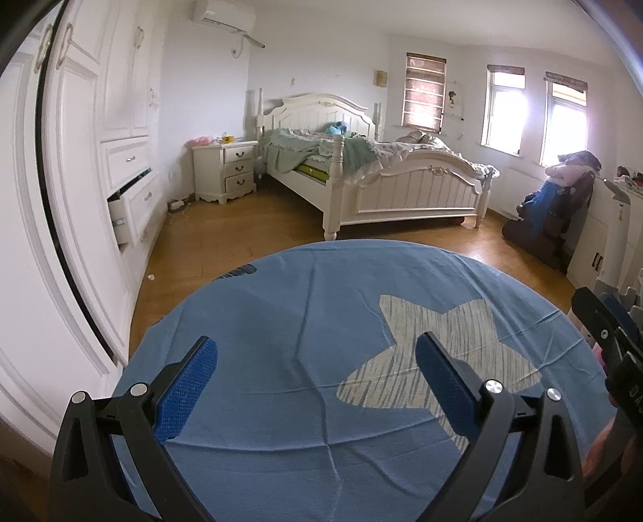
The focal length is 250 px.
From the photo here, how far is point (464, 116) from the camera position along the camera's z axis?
281.8 cm

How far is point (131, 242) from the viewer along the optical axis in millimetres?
843

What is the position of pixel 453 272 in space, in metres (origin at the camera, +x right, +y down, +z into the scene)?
(0.202, 0.007, 0.325)

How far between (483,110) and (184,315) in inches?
167.25

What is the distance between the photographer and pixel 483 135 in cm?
267.1

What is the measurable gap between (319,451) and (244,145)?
8.778ft

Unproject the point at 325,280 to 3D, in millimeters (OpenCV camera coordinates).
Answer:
(11, 15, 292)

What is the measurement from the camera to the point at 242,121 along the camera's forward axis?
8.724ft

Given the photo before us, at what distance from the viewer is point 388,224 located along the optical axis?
6.782 feet

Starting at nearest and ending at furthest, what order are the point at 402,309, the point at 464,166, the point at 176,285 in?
the point at 402,309, the point at 176,285, the point at 464,166

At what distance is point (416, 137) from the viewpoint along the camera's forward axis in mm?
2045

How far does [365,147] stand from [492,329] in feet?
4.413

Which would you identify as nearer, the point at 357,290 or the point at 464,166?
the point at 357,290

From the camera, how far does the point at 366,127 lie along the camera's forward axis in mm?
3352

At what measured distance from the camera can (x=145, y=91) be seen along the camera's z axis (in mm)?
1006

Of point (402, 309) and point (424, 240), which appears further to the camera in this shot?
point (424, 240)

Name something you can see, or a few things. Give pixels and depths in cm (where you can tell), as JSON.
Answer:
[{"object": "wooden floor", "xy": [151, 277], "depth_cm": 120.1}, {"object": "white wooden bed", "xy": [382, 189], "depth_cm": 155.3}, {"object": "blue cloth", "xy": [281, 321], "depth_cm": 23.0}, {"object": "half-open wardrobe drawer", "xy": [125, 217], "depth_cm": 77.8}, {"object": "white panelled wardrobe", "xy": [80, 181]}]

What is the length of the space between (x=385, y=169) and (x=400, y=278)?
53.58 inches
